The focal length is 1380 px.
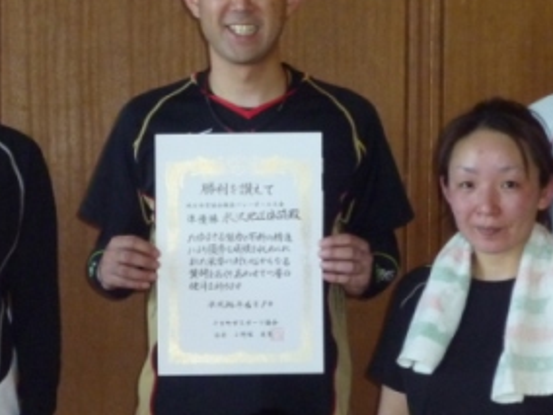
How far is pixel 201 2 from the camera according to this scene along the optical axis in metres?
3.06

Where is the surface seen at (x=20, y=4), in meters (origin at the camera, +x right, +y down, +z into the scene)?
(-0.74, -0.59, 4.02)

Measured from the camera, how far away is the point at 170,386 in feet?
9.72

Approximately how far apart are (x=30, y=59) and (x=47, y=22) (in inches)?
4.7

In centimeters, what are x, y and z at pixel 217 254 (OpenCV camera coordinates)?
(-13, 10, 300)

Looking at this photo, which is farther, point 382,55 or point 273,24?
point 382,55

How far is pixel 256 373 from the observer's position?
2.96 meters

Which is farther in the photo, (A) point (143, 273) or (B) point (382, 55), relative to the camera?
(B) point (382, 55)

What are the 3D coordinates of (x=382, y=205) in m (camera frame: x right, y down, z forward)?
(0.23, 0.00, 3.09)

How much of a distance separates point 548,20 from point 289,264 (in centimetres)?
153

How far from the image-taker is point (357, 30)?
411cm

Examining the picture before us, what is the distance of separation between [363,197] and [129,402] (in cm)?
130

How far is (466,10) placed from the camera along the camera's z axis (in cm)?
412

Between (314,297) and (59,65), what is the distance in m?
1.41

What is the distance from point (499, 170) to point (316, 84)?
1.85 feet

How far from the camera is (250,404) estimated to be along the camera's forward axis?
9.63 feet

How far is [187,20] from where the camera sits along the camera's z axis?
4084 mm

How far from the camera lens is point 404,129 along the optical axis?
4126 millimetres

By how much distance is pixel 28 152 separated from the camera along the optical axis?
10.3 ft

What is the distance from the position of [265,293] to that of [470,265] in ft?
1.59
